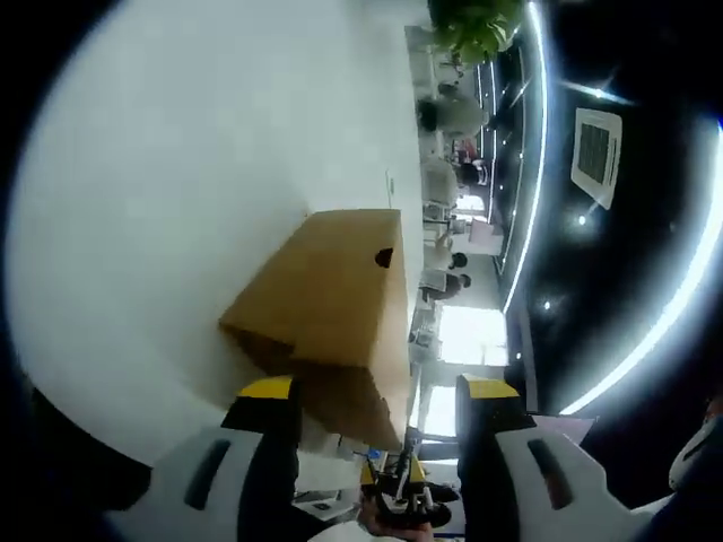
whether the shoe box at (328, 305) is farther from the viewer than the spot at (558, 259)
No
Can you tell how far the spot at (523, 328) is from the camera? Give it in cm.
394.7 centimetres
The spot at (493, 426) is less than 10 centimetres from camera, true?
Yes
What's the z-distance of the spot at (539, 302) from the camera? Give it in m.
3.559 metres
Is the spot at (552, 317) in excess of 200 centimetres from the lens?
Yes
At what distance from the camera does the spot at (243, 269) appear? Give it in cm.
15.2 centimetres
